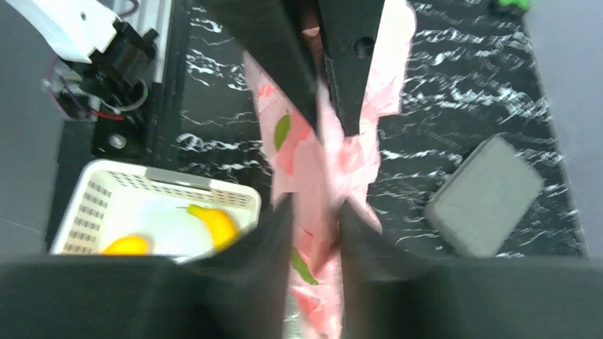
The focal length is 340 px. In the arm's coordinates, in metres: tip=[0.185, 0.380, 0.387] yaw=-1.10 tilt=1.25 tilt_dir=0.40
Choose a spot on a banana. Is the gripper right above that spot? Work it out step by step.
Banana: at (220, 225)
Going straight down, the gripper lands at: (258, 259)
Gap right in the image ≈ -0.054 m
Gap up in the image ≈ 0.042 m
Image right, in the arm's axes = (cos(yaw), sin(yaw)) = (cos(-1.10), sin(-1.10)) = (0.454, -0.891)
Image up, in the arm's axes = (-sin(yaw), cos(yaw)) = (0.891, 0.454)
Move = gap right × image right + gap up × image up = -0.054 × (0.454, -0.891) + 0.042 × (0.891, 0.454) = (0.013, 0.067) m
Goal = tip + move = (0.185, 0.380) + (0.013, 0.067) = (0.198, 0.447) m
Distance to move = √(0.013² + 0.067²) = 0.068 m
Lined up (within 0.02 m)? 0.068 ≥ 0.02, so no
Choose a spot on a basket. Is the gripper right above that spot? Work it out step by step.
Basket: at (131, 200)
Going straight down, the gripper lands at: (258, 259)
Gap right in the image ≈ -0.178 m
Gap up in the image ≈ 0.076 m
Image right, in the arm's axes = (cos(yaw), sin(yaw)) = (cos(-1.10), sin(-1.10)) = (0.454, -0.891)
Image up, in the arm's axes = (-sin(yaw), cos(yaw)) = (0.891, 0.454)
Move = gap right × image right + gap up × image up = -0.178 × (0.454, -0.891) + 0.076 × (0.891, 0.454) = (-0.013, 0.193) m
Goal = tip + move = (0.185, 0.380) + (-0.013, 0.193) = (0.172, 0.573) m
Distance to move = √((-0.013)² + 0.193²) = 0.193 m
Lined up (within 0.02 m)? 0.193 ≥ 0.02, so no
